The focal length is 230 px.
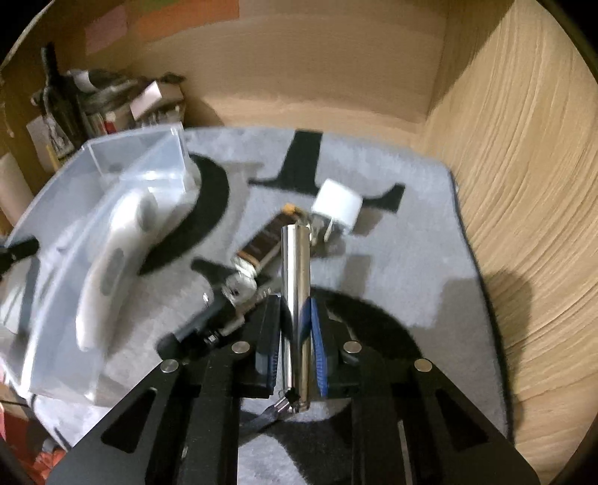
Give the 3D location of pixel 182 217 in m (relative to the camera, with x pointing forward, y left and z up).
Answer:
(0.211, 0.110, 0.031)

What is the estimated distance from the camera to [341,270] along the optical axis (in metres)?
0.178

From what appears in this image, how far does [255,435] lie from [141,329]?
0.111 meters

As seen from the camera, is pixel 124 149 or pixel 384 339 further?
pixel 124 149

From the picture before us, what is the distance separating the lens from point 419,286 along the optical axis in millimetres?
168

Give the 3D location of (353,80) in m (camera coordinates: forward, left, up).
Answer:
(0.285, -0.096, 0.264)

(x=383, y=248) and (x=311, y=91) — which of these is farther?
(x=311, y=91)

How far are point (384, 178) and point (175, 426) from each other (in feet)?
0.950

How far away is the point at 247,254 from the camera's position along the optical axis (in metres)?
0.168

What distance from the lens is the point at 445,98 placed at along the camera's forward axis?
0.740 ft

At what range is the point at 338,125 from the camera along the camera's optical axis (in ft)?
1.154

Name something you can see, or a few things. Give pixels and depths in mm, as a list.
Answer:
- tube [295, 276]: 115 mm

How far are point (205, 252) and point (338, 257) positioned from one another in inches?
4.38

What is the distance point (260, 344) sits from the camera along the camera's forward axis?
8.1 cm

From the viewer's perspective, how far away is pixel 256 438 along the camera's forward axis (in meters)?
0.101

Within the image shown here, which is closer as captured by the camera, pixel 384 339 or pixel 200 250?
pixel 384 339

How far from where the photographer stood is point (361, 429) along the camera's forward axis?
4.4 centimetres

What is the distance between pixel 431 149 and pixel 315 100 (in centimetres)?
20.3
